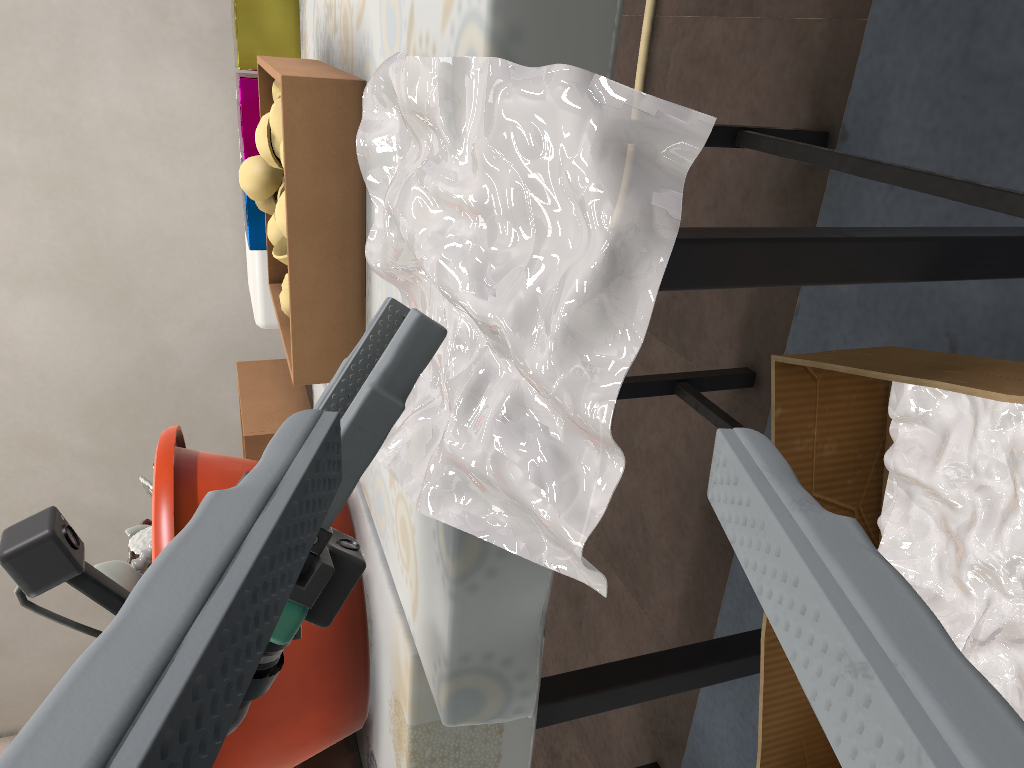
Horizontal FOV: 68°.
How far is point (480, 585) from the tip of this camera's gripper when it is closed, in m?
0.21

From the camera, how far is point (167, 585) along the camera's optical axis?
102mm

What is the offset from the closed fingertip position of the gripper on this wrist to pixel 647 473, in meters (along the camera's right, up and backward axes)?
(0.289, -0.178, -1.475)

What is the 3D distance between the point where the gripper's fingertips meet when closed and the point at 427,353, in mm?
161

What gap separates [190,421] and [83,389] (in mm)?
300

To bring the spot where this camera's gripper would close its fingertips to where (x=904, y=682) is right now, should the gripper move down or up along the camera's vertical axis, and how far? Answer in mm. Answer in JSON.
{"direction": "down", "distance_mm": 21}

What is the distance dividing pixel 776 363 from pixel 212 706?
0.50 m

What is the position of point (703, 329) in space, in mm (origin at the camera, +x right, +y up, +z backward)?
(355, 101, -1412)

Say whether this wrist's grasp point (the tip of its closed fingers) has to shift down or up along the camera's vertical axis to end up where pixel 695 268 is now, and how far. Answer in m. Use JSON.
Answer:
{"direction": "up", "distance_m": 0.075}

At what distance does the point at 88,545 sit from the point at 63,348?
2.167 ft

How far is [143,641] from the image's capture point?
92mm

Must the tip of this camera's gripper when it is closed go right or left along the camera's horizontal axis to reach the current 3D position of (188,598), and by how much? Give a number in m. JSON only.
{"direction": "left", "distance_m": 0.046}

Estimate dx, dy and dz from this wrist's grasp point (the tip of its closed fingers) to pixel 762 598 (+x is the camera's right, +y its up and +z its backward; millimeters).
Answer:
(40, -22, 35)

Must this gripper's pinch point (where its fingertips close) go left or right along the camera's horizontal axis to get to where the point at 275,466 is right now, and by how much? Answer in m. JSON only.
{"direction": "left", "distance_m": 0.046}

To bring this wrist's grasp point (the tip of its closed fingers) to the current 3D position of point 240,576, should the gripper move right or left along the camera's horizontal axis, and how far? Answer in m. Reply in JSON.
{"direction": "left", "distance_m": 0.041}

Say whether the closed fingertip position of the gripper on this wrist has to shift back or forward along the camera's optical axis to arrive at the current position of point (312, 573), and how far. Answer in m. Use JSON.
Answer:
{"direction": "forward", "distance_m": 0.148}

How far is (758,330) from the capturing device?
4.157ft

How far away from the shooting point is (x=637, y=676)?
638 millimetres

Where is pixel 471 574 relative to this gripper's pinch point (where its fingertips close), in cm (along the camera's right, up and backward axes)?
(-2.2, -7.5, -19.3)

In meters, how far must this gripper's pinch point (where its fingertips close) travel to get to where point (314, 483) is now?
0.05
